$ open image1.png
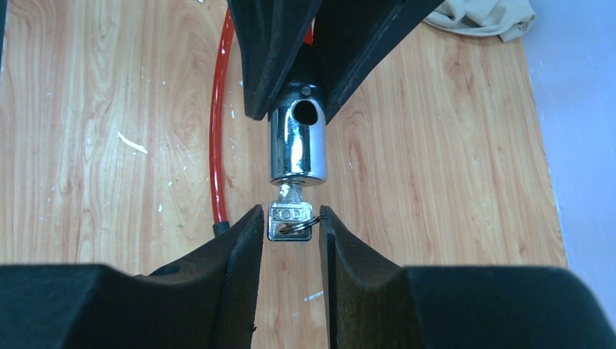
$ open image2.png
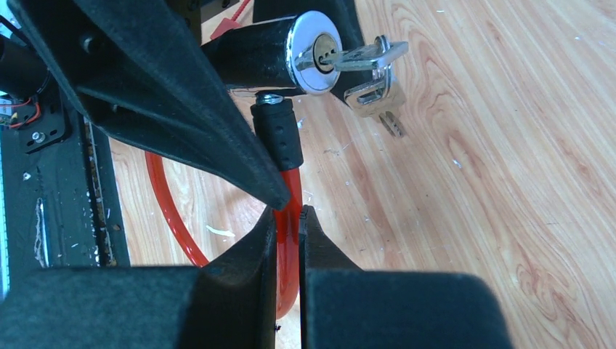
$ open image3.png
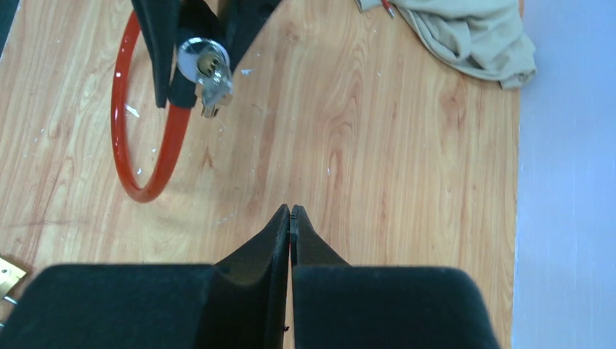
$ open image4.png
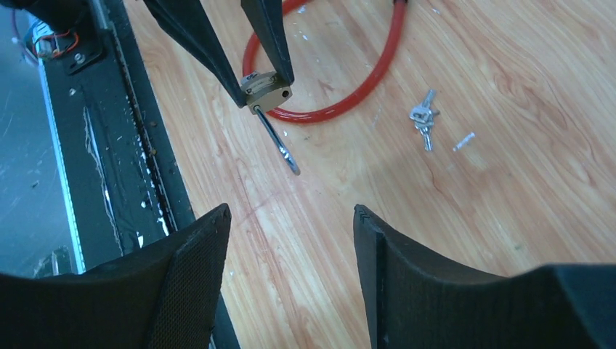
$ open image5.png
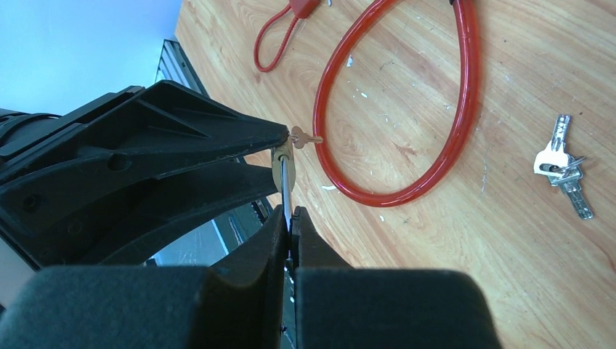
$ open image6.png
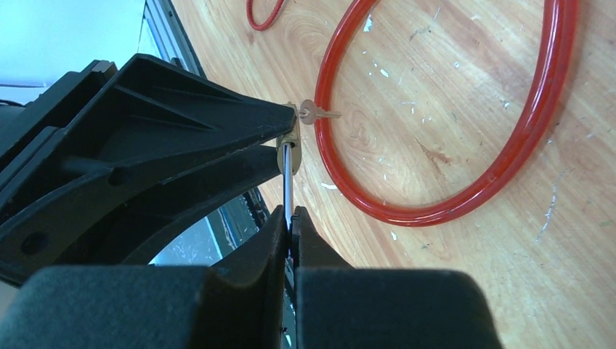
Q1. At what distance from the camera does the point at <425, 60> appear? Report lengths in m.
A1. 0.212 meters

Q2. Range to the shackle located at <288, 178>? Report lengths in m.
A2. 0.163 meters

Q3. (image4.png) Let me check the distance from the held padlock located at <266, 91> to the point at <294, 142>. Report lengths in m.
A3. 0.156 meters

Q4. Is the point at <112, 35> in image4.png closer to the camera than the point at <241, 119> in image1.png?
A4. nope

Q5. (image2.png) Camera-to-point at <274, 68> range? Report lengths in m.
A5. 0.100 meters

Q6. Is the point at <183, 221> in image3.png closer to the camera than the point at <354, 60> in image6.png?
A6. nope

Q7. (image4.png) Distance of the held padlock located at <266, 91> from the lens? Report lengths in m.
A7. 0.199 meters

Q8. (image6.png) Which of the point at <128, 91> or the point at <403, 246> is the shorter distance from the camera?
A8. the point at <128, 91>

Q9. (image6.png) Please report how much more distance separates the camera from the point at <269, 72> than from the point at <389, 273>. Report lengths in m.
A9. 0.312 meters

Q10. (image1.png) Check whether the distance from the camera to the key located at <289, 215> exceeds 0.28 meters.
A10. nope

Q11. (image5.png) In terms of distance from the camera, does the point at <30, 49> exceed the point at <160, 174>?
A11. yep

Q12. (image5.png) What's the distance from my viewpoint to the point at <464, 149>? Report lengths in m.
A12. 0.249 meters

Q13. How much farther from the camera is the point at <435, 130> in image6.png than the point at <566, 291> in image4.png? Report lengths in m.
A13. 0.178 meters

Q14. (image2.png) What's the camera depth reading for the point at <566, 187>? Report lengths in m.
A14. 0.266 meters

